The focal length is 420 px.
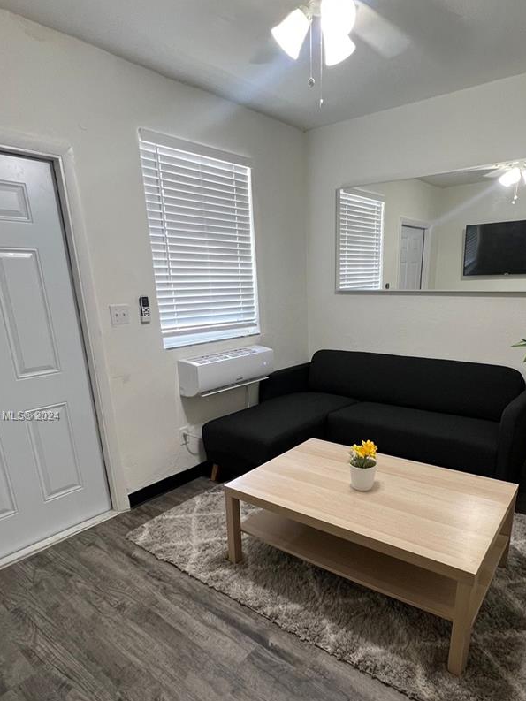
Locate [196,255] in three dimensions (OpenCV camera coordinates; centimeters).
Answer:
(-44, -62, 310)

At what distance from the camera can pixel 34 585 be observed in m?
1.99

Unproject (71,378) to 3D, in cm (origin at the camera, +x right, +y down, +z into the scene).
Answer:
(-108, 19, 248)

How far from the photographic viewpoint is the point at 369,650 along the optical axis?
1.44 metres

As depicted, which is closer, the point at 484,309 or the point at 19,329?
the point at 19,329

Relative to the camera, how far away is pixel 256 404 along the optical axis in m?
3.52

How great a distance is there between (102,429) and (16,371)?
57 centimetres

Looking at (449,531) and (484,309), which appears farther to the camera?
(484,309)

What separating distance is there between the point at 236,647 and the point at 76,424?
61.7 inches

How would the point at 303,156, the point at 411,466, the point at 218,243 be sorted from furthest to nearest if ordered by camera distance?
the point at 303,156 → the point at 218,243 → the point at 411,466

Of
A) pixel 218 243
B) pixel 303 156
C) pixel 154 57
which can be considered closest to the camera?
pixel 154 57

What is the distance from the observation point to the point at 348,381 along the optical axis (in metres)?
3.50

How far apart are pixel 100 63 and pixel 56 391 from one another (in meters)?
1.75

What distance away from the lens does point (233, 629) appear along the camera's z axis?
1611 mm

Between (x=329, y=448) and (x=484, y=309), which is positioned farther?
(x=484, y=309)

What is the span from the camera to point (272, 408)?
316 centimetres

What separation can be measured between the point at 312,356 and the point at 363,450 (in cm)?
219

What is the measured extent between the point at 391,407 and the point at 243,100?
94.7 inches

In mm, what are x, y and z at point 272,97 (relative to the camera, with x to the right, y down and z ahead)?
(92, -1651, 3141)

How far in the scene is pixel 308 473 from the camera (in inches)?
81.1

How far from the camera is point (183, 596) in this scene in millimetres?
1836

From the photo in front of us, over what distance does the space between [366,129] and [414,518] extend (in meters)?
3.02

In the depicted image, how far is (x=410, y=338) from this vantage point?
3.36m
